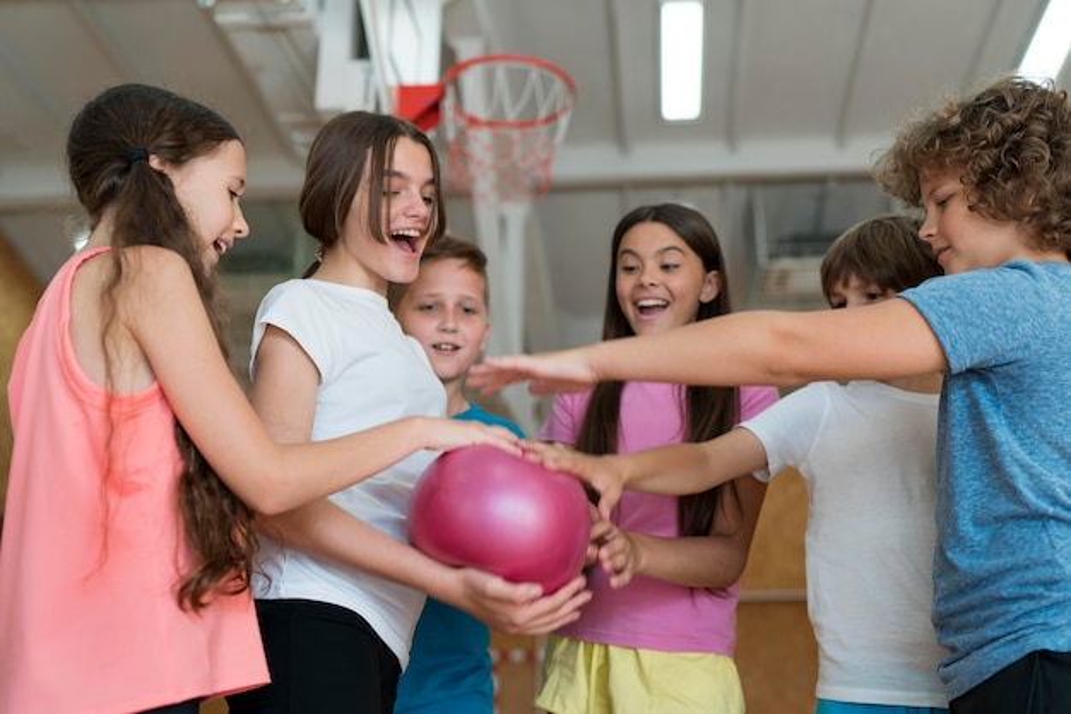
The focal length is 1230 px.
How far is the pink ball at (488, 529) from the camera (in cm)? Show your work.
Edge pixels: (413, 491), (588, 545)
Physical size: about 25.0 cm
Apparent size = sqrt((588 - 413)^2 + (545 - 491)^2) = 183 px
Depth = focal length * physical size / apparent size = 1230 * 25.0 / 183 = 168.0 cm
